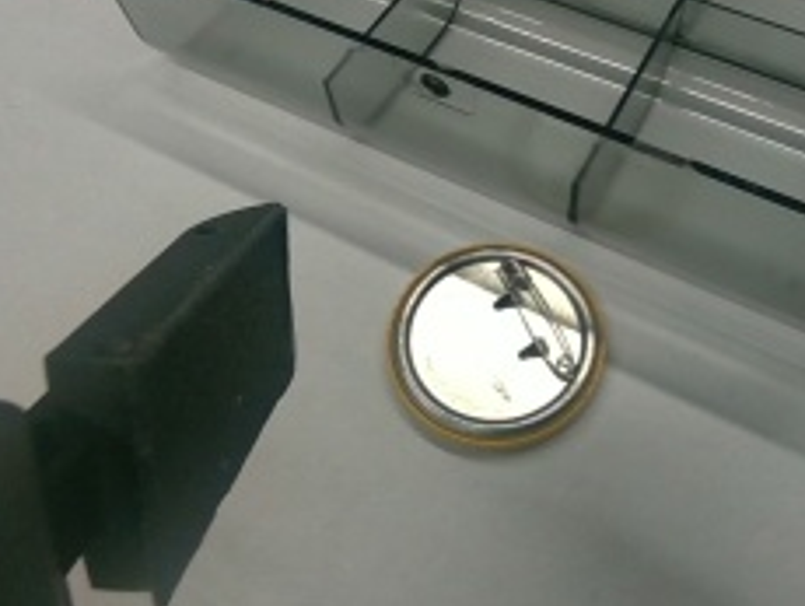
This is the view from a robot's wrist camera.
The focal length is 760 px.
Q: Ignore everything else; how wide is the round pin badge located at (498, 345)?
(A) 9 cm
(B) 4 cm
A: B
